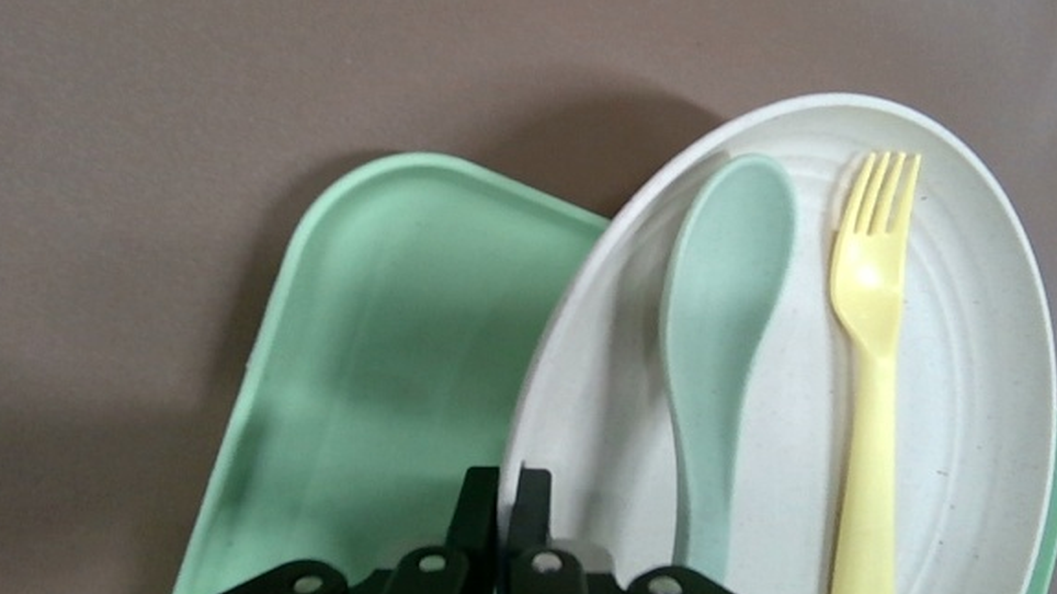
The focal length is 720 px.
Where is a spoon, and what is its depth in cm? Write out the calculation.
Location: (732, 252)
Opposite edges: (678, 514), (750, 155)
Span in the image = sqrt((750 - 678)**2 + (514 - 155)**2) = 366 px
True span ~ 8.5 cm
Distance from the camera = focal length * true span / span in the image = 720 * 8.5 / 366 = 16.7 cm
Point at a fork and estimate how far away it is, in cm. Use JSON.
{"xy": [874, 225], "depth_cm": 19.8}
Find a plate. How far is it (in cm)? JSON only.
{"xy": [977, 379], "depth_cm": 22.2}
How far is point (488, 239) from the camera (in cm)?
19.1
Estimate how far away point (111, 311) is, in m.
0.154
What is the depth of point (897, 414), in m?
0.219
